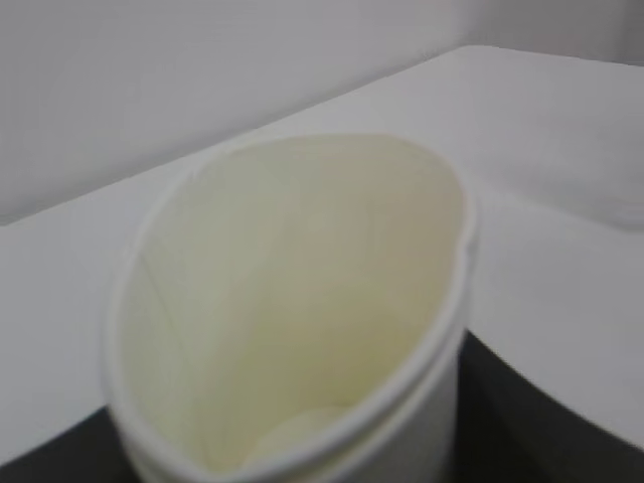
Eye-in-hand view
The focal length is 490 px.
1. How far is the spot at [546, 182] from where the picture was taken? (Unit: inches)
14.3 in
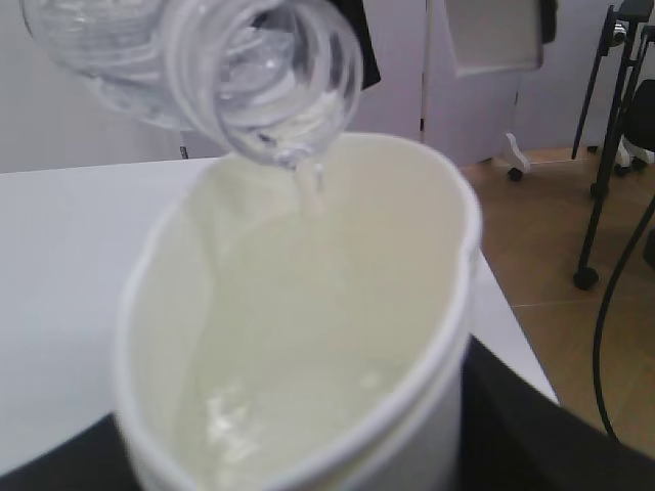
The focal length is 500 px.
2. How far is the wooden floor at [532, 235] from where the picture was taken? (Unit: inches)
60.9 in
